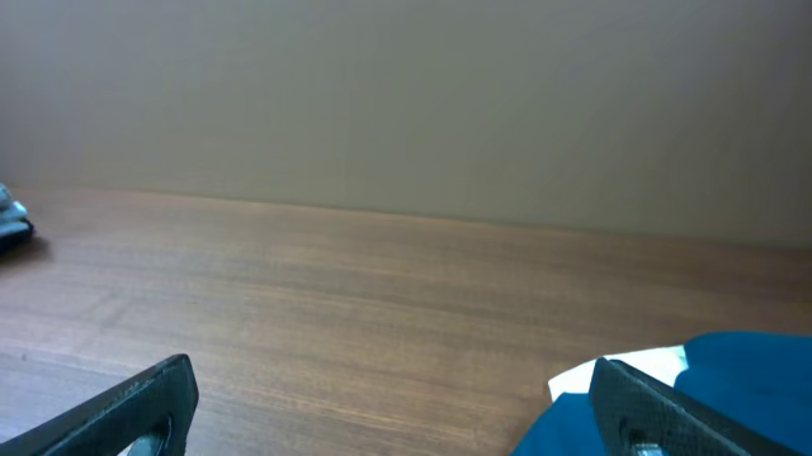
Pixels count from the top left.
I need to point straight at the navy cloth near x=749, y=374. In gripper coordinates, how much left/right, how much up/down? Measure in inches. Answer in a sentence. Move the gripper 10.3 in to the right and 6.3 in down.
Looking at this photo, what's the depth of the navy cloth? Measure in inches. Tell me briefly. Looks like 12.1 in.
